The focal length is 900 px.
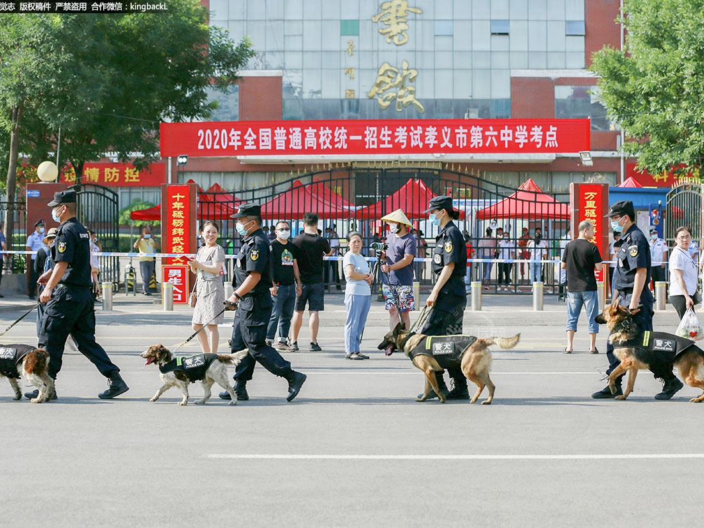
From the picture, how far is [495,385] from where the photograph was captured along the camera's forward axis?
30.5 ft

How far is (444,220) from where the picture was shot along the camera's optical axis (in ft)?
28.6

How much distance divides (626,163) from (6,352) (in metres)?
44.3

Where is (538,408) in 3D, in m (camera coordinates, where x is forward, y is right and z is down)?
(7.95, 1.65, 1.27)

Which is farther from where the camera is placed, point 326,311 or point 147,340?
point 326,311

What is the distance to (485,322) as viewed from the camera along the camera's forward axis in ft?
53.5

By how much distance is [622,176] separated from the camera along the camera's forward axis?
48064 millimetres

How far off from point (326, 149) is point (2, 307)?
8.71 meters

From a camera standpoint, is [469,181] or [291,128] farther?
[469,181]

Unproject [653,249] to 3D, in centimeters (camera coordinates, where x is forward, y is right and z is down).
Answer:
(2200, 733, -35)

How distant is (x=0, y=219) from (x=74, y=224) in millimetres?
31486

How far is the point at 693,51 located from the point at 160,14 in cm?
1699

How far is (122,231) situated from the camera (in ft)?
170

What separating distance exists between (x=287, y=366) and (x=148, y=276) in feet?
50.5

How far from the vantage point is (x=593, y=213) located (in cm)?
2122

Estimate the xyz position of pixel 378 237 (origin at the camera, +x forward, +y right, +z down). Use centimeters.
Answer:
(2275, 68, -66)

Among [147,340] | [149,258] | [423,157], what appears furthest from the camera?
[423,157]

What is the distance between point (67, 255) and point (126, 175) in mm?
44684

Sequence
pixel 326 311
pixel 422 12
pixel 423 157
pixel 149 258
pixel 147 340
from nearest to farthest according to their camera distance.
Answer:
pixel 147 340 < pixel 326 311 < pixel 149 258 < pixel 423 157 < pixel 422 12

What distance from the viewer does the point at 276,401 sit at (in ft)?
27.3

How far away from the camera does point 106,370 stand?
828 cm

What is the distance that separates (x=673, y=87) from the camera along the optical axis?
31224 mm
